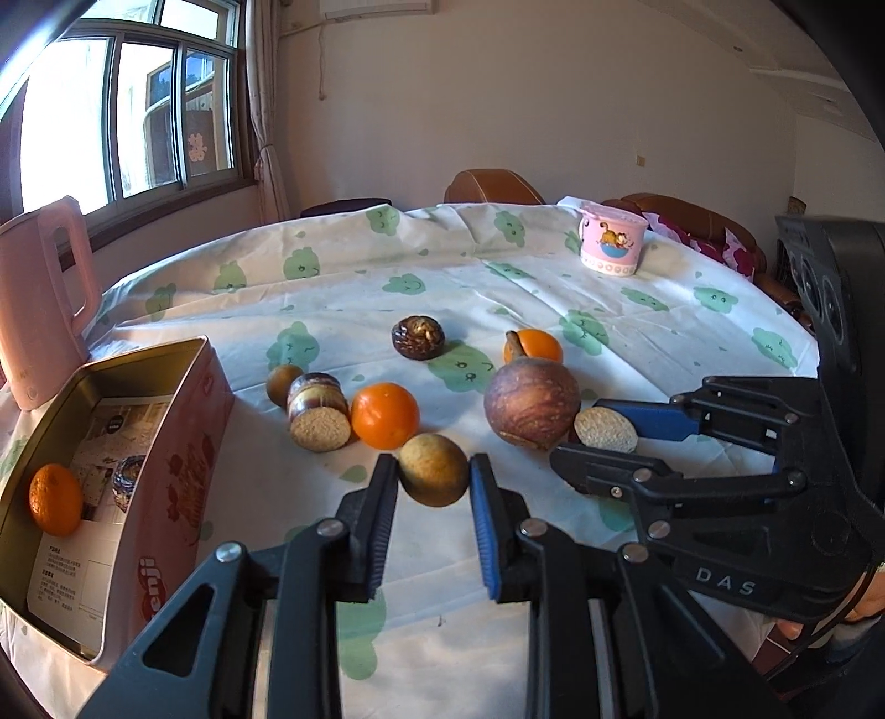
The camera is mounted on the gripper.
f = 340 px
| width of the round yellow-brown fruit at (435,473) in scene | 2.3 cm |
| the round yellow-brown fruit at (435,473)–the orange fruit at (385,418) distance | 5.5 cm |
| the orange fruit at (385,418)-the pink cartoon cup at (613,233) closer to camera | the orange fruit |
